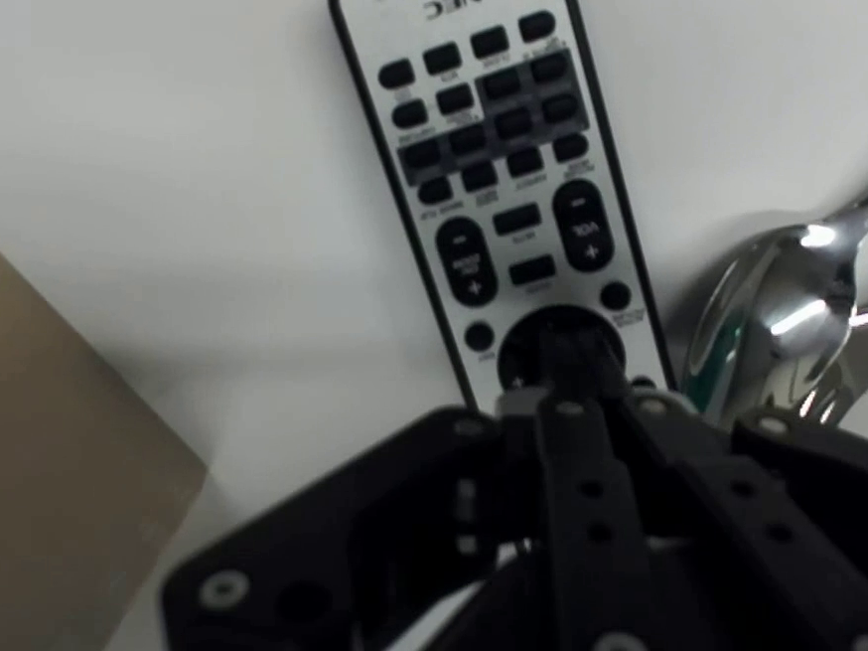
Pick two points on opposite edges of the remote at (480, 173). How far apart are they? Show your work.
True size: about 5.1 cm
Opposite edges: (395, 197), (613, 138)
Size in the image = sqrt((613 - 395)^2 + (197 - 138)^2) = 226 px
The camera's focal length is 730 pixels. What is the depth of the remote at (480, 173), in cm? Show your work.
Distance = focal length * true size / size in the image = 730 * 5.1 / 226 = 16.5 cm
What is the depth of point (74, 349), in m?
0.192
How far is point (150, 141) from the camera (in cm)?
18.3
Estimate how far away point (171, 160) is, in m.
0.184
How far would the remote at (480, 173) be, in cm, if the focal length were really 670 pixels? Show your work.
Distance = focal length * true size / size in the image = 670 * 5.1 / 226 = 15.1 cm
